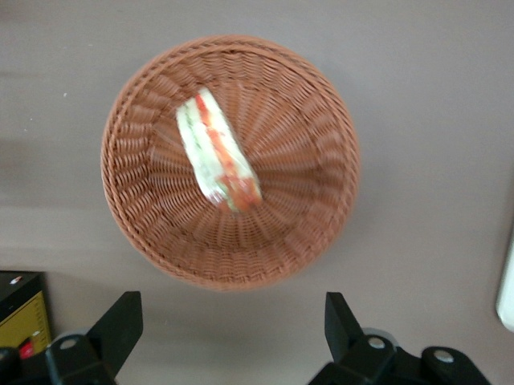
Depth-wise, which is further back, the basket or the sandwich?
I'd go with the basket.
Width across the basket, please. I need it in cm. No need to be exact.
It's about 29 centimeters across.
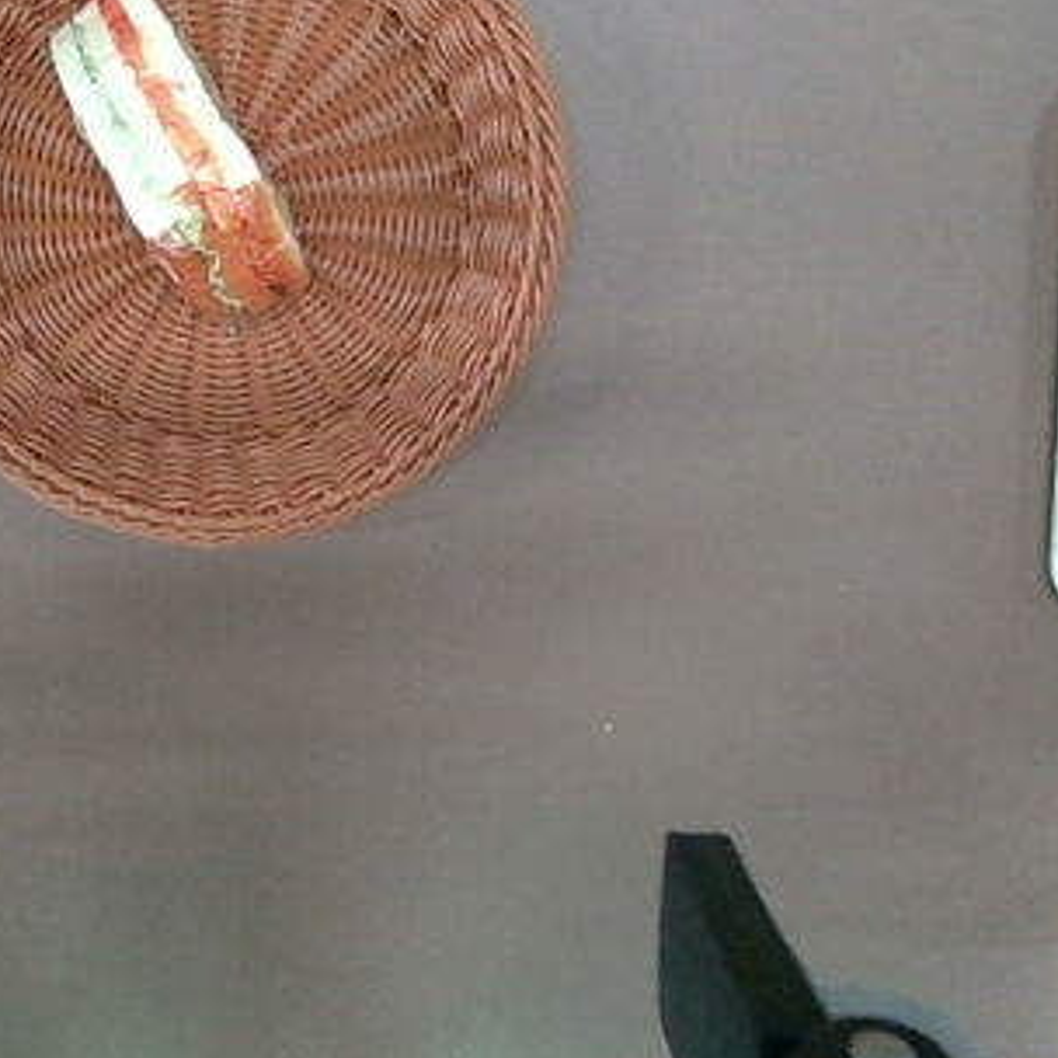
Depth-wise, which is further back, the basket or the sandwich?
I'd go with the basket.
Width across the sandwich, please. I need it in cm. No need to be exact.
It's about 5 centimeters across.
